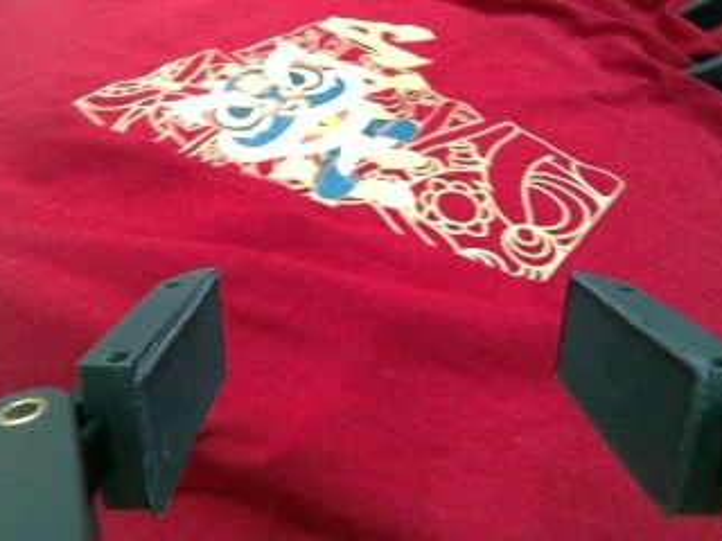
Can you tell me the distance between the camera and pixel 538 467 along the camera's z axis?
0.157 meters

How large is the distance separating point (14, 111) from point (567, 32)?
1.153ft

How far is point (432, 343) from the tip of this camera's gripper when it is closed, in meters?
0.070

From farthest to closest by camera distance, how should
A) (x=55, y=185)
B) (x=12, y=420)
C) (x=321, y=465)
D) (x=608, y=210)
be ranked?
(x=608, y=210) → (x=55, y=185) → (x=321, y=465) → (x=12, y=420)

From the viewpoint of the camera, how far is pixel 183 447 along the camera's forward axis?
0.081 metres

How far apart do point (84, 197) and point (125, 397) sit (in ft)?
0.565

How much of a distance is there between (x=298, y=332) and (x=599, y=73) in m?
0.278

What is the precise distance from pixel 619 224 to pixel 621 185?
2.9 cm

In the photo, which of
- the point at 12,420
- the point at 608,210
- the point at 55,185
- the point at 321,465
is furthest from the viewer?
the point at 608,210

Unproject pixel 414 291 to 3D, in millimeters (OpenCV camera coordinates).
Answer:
(21, 8, 192)

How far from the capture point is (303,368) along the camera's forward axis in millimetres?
165

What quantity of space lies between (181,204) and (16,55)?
161 millimetres

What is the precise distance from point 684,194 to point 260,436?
24.4 cm

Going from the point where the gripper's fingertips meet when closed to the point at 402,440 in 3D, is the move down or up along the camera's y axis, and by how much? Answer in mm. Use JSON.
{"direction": "down", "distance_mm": 47}

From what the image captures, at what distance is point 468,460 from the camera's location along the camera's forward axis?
0.512 feet

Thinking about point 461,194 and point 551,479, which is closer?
point 551,479

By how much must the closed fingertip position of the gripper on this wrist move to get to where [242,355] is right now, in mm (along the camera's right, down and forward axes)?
(-47, 21, 49)

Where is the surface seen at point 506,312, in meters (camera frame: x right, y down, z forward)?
(0.057, 0.017, 0.194)

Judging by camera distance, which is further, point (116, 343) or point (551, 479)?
point (551, 479)

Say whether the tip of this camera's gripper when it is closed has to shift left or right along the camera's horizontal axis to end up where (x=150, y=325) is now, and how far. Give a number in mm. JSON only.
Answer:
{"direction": "left", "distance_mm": 40}

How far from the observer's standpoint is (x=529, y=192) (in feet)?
0.811

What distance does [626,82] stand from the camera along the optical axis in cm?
31.7

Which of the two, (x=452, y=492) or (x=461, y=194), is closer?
(x=452, y=492)

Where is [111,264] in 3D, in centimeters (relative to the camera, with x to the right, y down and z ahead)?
(-8.7, -0.2, 16.8)

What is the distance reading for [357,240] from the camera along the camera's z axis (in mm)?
213

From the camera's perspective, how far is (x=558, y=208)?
0.243 meters

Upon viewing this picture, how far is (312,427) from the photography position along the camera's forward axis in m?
0.153
